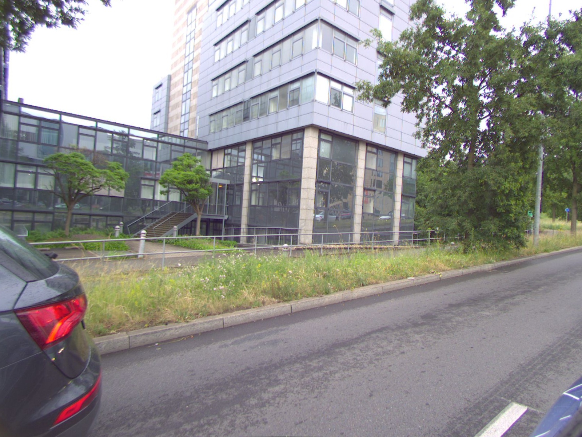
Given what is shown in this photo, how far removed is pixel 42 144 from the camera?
26790 millimetres

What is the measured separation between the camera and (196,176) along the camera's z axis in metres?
25.4

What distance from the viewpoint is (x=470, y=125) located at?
12052 mm

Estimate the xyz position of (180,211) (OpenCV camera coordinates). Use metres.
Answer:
(-10.35, -0.69, 33.70)

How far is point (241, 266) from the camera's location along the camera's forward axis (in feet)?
24.0

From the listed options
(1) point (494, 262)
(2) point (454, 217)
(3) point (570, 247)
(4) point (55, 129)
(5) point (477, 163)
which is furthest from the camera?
(4) point (55, 129)

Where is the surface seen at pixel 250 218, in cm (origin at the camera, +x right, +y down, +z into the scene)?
(-328, -2, 2942)

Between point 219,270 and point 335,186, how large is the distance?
2010 centimetres

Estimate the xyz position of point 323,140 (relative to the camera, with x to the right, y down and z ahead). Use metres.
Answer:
(2.24, -5.17, 24.91)

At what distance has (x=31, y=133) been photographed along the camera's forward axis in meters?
31.0

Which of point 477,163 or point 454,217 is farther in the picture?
point 477,163

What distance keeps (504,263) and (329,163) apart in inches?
608

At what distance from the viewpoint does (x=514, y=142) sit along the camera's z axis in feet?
42.9

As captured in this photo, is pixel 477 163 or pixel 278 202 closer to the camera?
pixel 477 163

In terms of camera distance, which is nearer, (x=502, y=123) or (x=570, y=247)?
(x=502, y=123)

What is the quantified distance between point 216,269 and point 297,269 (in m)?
1.62

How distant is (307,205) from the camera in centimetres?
2402

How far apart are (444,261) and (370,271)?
124 inches

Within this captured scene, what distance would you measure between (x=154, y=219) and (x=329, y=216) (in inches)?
649

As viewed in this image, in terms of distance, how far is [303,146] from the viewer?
2453 cm

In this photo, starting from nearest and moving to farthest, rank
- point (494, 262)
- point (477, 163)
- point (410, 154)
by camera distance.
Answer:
point (494, 262) → point (477, 163) → point (410, 154)

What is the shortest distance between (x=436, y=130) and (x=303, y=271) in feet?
31.8

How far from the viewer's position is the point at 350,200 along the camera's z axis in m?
26.8
